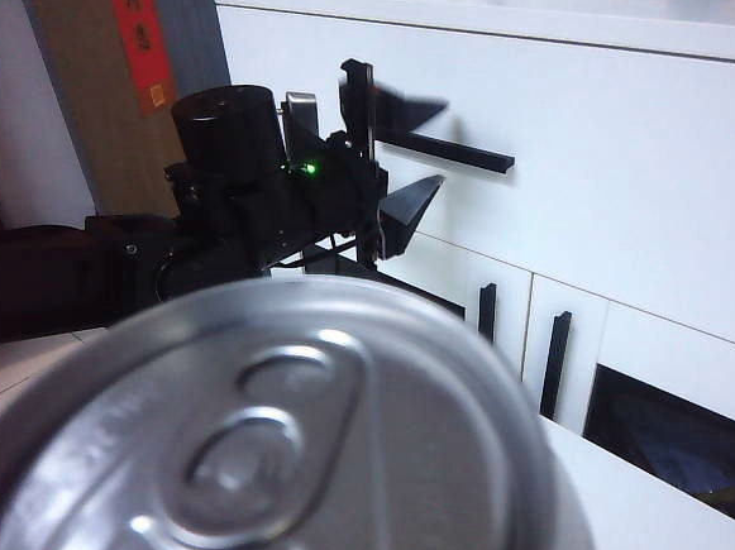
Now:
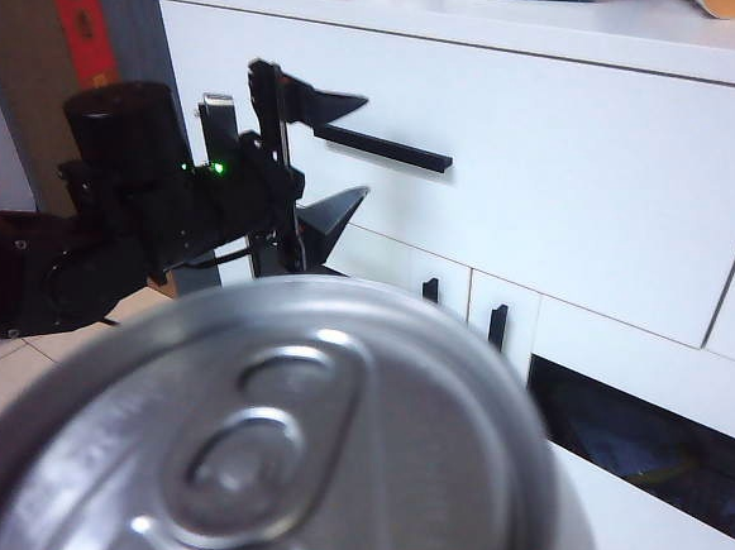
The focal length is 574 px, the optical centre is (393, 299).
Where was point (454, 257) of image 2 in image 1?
[513, 261]
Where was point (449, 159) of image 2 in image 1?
[511, 159]
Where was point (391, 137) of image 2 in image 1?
[450, 137]
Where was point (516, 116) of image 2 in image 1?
[585, 113]
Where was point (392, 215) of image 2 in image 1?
[449, 217]
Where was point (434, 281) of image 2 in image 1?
[492, 286]
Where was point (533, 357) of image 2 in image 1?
[597, 366]
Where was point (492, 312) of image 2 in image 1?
[555, 320]
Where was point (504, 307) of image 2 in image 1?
[567, 314]
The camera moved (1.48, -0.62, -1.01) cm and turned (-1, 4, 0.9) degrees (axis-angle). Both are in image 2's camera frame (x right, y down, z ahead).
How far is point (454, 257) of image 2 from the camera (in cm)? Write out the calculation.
Match in image 1: (513, 261)
Lens distortion: small
With the camera's turn undone = (513, 261) rotated by (1, -4, -0.9) degrees = (471, 250)
Disparity in x = 471 - 454 = 17 px
Pixels from centre = 471 - 393 = 78 px
Depth = (focal length * move right - pixels from centre * move ahead) / disparity = (574 * 1.48 - 78 * (-1.01)) / 17 = (849.52 - (-78.78)) / 17 = 928.3 / 17 = 54.6 cm
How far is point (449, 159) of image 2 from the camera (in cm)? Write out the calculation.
Match in image 1: (511, 159)
Lens distortion: small
With the camera's turn undone = (511, 159) rotated by (1, -4, -0.9) degrees = (468, 149)
Disparity in x = 468 - 449 = 19 px
Pixels from centre = 468 - 393 = 75 px
Depth = (focal length * move right - pixels from centre * move ahead) / disparity = (574 * 1.48 - 75 * (-1.01)) / 19 = (849.52 - (-75.75)) / 19 = 925.27 / 19 = 48.7 cm
